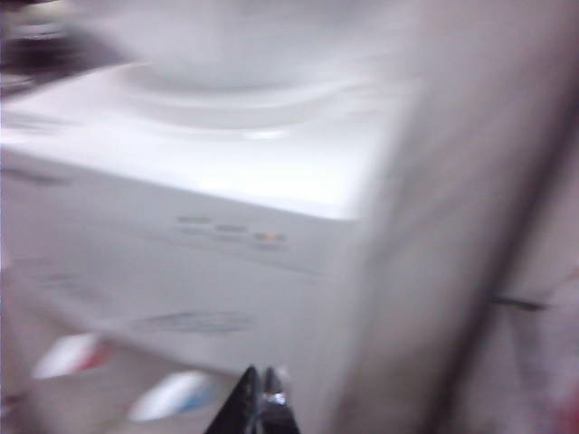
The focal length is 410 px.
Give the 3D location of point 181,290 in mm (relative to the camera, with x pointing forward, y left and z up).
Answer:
(274, 75, -50)

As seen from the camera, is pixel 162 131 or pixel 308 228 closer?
pixel 308 228

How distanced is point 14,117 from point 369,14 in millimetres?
248

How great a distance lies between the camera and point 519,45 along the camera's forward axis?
0.39 m

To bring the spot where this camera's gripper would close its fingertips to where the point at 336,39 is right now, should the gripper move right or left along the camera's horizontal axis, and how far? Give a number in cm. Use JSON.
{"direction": "right", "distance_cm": 3.6}

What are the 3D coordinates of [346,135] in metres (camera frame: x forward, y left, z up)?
(0.270, -0.034, 0.053)

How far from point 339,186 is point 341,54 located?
0.484 ft

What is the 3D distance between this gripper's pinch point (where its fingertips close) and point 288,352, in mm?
183

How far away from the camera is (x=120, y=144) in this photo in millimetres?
256

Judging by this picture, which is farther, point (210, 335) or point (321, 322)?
point (210, 335)

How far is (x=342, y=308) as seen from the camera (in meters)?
0.27

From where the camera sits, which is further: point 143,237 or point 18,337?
point 18,337

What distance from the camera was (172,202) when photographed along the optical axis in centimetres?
23.8

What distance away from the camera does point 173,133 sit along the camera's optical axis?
269mm

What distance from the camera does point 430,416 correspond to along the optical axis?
706 mm

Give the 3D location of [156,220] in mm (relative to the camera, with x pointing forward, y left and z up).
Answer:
(250, 84, -3)

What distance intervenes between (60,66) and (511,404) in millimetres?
802

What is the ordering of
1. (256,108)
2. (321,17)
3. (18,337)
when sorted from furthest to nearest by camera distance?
1. (18,337)
2. (256,108)
3. (321,17)

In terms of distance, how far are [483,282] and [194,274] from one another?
0.42 metres

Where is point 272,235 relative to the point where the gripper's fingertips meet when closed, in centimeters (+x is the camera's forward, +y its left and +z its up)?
(12.8, 0.3, 2.6)

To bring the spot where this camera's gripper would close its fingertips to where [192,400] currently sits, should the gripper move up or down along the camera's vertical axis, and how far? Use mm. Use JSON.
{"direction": "down", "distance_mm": 96}

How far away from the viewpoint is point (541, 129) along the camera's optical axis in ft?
1.41

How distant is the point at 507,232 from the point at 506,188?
0.06m

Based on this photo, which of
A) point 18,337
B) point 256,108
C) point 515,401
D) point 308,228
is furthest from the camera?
point 515,401

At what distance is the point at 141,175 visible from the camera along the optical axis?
0.24 metres

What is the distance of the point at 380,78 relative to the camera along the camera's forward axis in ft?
1.18

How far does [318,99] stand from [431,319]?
428 mm
